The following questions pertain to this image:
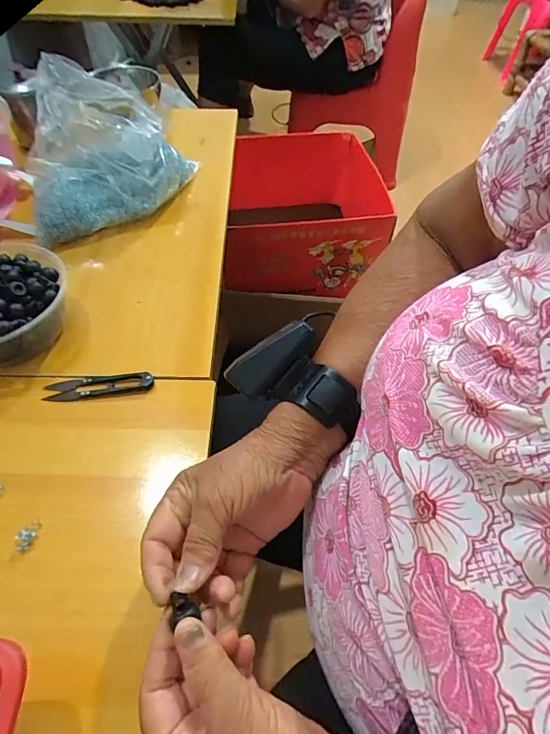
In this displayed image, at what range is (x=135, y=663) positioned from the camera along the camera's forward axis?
29.1 cm

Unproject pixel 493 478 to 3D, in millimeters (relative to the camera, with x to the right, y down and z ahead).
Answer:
(86, 44, 170)

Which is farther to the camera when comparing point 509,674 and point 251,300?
point 251,300

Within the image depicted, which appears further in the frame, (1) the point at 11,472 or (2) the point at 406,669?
(1) the point at 11,472

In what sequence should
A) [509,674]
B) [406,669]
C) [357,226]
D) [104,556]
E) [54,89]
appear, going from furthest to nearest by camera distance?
[357,226]
[54,89]
[104,556]
[406,669]
[509,674]

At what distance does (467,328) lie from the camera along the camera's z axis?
0.188 meters

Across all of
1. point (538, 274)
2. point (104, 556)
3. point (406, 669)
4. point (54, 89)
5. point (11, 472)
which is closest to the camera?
point (538, 274)

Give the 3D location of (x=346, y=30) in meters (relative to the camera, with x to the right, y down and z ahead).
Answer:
(0.193, -0.909, 1.165)

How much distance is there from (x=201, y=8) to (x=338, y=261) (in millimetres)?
796

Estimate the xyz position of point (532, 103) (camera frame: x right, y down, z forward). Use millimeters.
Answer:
(124, -126, 207)

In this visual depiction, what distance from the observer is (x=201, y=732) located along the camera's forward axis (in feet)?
0.725

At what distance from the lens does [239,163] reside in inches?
41.15

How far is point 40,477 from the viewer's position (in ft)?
1.198

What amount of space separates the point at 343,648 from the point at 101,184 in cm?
54.4

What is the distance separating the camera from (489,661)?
0.152 metres

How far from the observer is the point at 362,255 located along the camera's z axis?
0.902m

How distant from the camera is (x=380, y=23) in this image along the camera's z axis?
1.216 metres

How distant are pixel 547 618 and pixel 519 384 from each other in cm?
8.1

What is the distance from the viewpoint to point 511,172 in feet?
0.724

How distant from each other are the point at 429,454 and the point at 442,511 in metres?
0.024

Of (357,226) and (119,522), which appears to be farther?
(357,226)

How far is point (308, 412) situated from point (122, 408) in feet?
0.660

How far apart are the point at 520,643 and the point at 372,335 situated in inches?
7.63
